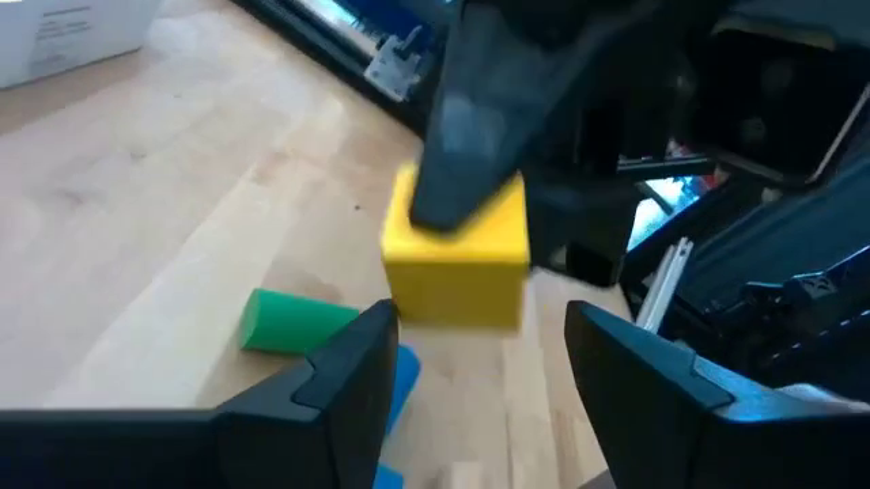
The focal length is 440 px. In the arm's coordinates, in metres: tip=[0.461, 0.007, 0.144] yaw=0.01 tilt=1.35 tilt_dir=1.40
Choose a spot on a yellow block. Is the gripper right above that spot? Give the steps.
Yellow block: at (457, 273)
Where the gripper would land: (479, 325)
Gap right in the picture: about -0.018 m
Gap up in the picture: about -0.006 m (measured parallel to the ground, though from here the point appears above the landing spot)
Picture right, in the arm's axes = (cos(yaw), sin(yaw)) = (cos(0.01), sin(0.01)) = (1.000, 0.010)
Picture up, in the arm's axes = (-sin(yaw), cos(yaw)) = (-0.010, 1.000)
Move = gap right * picture right + gap up * picture up = -0.018 * (1.000, 0.010) + (-0.006) * (-0.010, 1.000) = (-0.018, -0.006) m
Target = tip + move = (0.461, 0.007) + (-0.018, -0.006) = (0.443, 0.001) m
Distance to move = sqrt((-0.018)^2 + (-0.006)^2) = 0.019 m
Lined up (within 0.02 m)? 0.019 < 0.02, so yes
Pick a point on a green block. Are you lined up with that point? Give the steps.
Green block: at (291, 323)
Where the gripper would land: (479, 325)
Gap right in the picture: about -0.019 m
Gap up in the picture: about 0.078 m
Picture right, in the arm's axes = (cos(yaw), sin(yaw)) = (cos(0.01), sin(0.01)) = (1.000, 0.010)
Picture up, in the arm's axes = (-sin(yaw), cos(yaw)) = (-0.010, 1.000)
Move = gap right * picture right + gap up * picture up = -0.019 * (1.000, 0.010) + 0.078 * (-0.010, 1.000) = (-0.020, 0.078) m
Target = tip + move = (0.461, 0.007) + (-0.020, 0.078) = (0.441, 0.085) m
Distance to move = sqrt((-0.020)^2 + 0.078^2) = 0.081 m
Lined up (within 0.02 m)? 0.081 >= 0.02, so no
